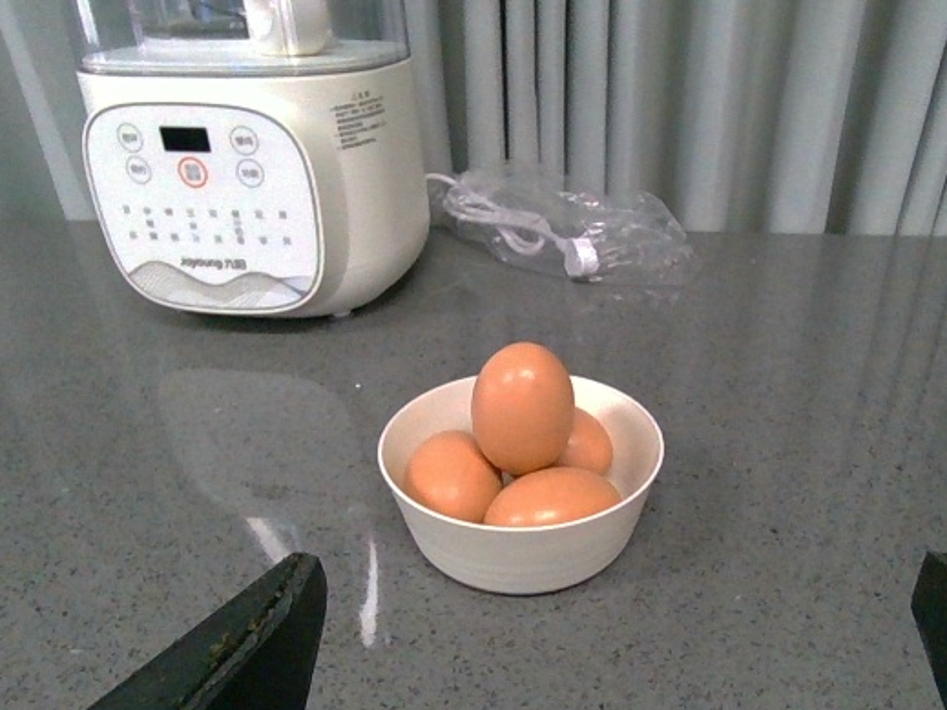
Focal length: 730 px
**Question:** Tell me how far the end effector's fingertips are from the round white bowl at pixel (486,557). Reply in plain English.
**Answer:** That's about 7.0 inches.

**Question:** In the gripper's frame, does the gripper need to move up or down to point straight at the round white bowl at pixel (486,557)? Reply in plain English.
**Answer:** Move the gripper down.

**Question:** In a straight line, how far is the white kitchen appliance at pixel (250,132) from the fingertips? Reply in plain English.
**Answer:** 16.2 inches.

